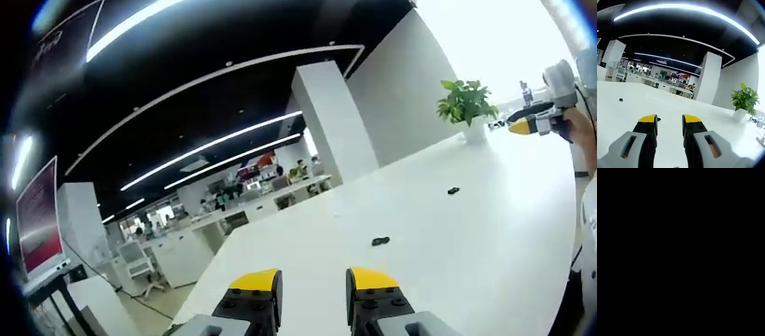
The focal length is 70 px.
1. What's nearer the camera in this picture, point column 711, row 121 or point column 721, row 62? Reply in plain English.
It looks like point column 711, row 121 is nearer.
2. Point column 711, row 121 from point column 721, row 62, distance? Reply in plain English.
3.36 meters or so.
3. Is point column 708, row 68 set back farther from the camera than point column 720, row 33? Reply YES or NO.
YES
